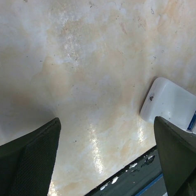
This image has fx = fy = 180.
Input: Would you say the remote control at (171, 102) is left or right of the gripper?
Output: right
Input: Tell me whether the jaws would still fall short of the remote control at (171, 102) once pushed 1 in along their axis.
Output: Yes.
